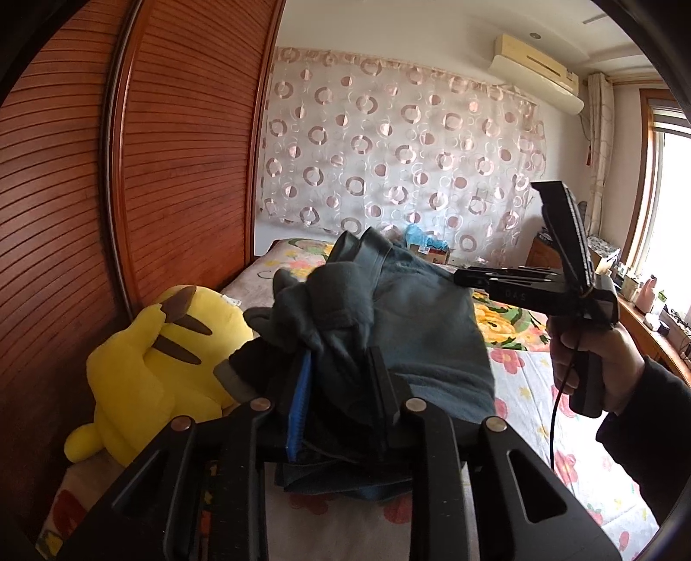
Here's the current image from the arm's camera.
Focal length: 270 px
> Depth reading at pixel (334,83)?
approx. 1.482 metres
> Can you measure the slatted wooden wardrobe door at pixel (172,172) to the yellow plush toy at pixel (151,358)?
approx. 0.484 metres
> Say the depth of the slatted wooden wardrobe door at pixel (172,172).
approx. 0.545 metres
